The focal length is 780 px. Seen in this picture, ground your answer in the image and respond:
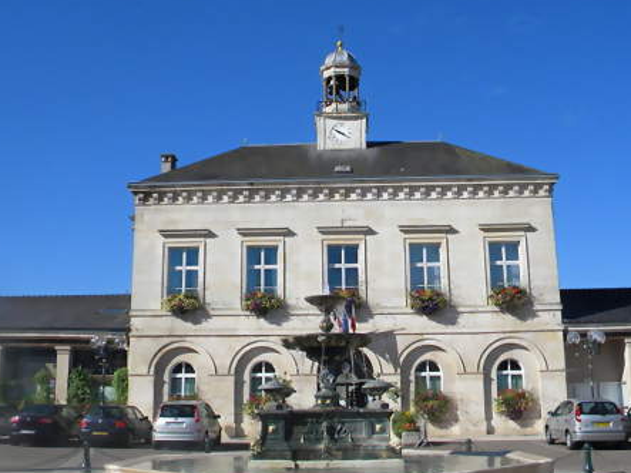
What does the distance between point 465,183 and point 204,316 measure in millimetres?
10359

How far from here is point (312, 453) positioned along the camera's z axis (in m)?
11.9

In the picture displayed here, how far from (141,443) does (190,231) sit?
751 centimetres

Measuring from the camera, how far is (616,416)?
70.2ft

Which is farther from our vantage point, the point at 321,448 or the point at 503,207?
the point at 503,207

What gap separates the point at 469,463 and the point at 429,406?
1440cm

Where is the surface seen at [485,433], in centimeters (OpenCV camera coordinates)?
(566, 659, 2607)

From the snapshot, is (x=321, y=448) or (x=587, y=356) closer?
(x=321, y=448)

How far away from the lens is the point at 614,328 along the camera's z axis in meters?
27.8

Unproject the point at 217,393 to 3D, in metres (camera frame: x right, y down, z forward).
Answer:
(-3.39, 5.44, 27.06)

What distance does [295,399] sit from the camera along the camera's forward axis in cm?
2714

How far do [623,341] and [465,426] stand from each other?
731cm

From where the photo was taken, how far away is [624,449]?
22.0m

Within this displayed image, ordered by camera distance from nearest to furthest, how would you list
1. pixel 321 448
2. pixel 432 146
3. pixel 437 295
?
pixel 321 448, pixel 437 295, pixel 432 146

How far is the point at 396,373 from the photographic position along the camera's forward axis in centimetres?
2659

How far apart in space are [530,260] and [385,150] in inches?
297

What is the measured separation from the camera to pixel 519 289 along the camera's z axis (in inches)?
1048

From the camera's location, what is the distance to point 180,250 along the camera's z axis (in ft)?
92.6

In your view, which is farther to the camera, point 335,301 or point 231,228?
point 231,228

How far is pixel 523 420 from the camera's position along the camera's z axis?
26.3 meters

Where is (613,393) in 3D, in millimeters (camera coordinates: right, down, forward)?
(11016, 5826, 28805)

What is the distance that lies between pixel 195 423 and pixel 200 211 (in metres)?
8.87

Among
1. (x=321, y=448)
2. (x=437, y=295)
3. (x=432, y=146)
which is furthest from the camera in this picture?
(x=432, y=146)
